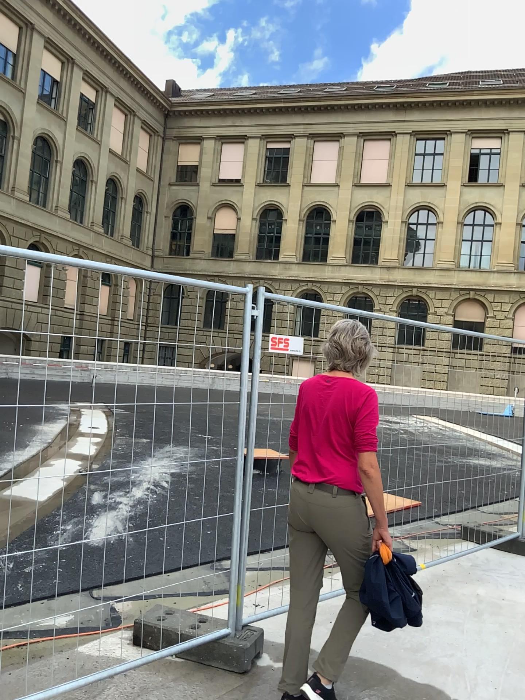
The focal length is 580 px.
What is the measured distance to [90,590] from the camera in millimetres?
3750

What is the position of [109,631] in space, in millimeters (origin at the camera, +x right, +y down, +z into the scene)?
(-859, 1580, 3242)

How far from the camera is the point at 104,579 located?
3801 millimetres

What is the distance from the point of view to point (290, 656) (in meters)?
2.57

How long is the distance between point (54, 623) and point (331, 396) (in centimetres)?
211

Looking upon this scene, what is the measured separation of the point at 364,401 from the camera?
100.0 inches

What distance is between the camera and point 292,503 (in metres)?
2.64

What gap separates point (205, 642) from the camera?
300cm

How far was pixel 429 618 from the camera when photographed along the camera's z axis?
3777 millimetres

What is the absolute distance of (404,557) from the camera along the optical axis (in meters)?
2.58

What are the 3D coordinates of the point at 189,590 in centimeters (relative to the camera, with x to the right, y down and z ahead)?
(-50, 162, 389)

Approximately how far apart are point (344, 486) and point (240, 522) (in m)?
0.78

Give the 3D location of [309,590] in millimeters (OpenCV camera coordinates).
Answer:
(210, 1124, 2695)

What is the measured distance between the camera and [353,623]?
2648mm
